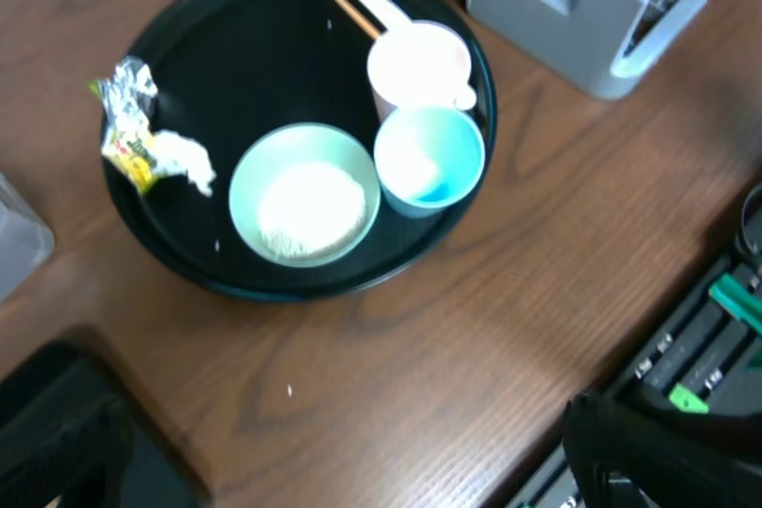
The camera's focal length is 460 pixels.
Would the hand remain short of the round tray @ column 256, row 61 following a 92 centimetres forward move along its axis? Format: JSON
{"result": false}
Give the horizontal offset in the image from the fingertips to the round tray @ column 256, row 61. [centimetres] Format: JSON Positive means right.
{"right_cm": -9.3}
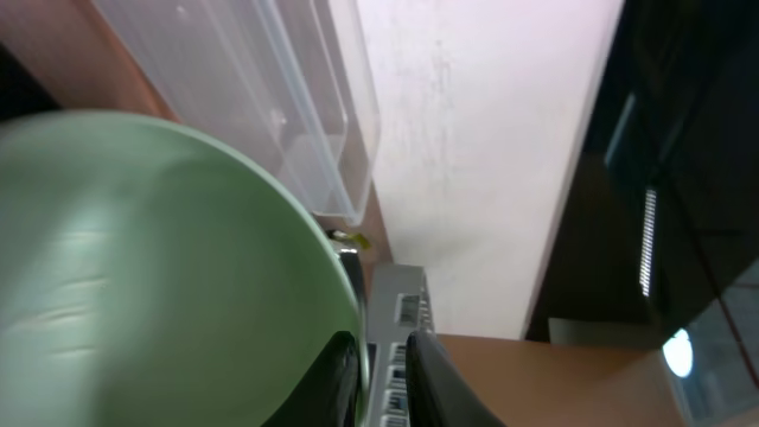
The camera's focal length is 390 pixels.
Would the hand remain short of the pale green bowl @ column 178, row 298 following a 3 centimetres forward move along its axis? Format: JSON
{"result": true}
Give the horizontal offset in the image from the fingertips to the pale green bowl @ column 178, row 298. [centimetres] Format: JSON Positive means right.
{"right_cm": -7.3}
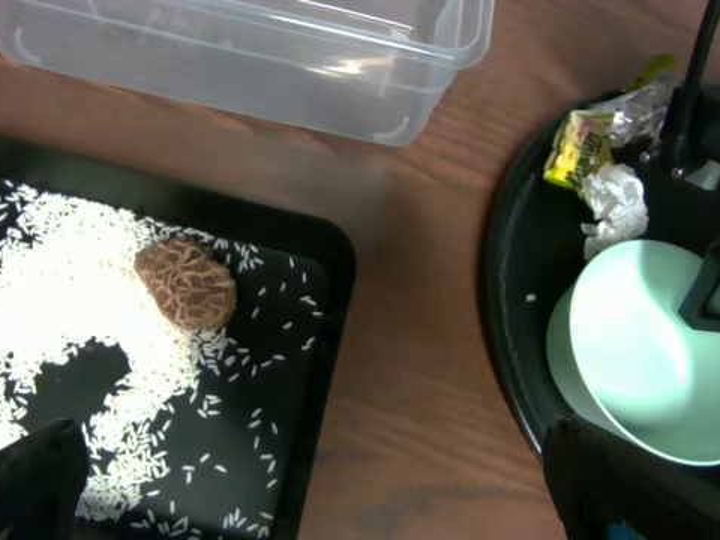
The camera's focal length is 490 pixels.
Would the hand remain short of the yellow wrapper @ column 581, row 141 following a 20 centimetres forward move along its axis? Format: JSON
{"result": true}
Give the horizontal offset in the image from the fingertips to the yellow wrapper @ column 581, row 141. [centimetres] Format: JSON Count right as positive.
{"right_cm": 17.6}
